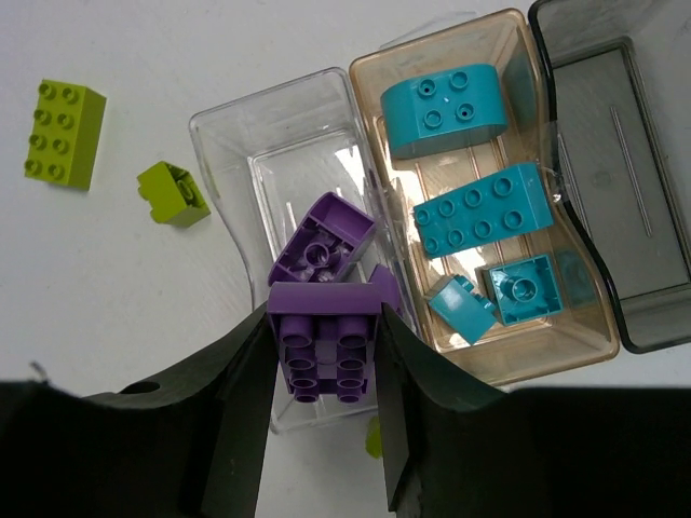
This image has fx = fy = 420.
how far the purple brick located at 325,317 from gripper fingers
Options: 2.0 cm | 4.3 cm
2.0 cm
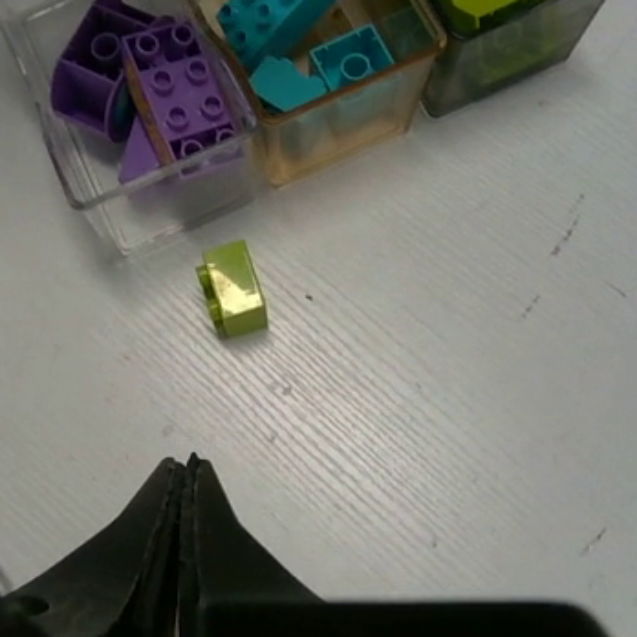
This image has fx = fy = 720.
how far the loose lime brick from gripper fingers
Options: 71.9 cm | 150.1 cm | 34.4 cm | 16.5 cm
16.5 cm
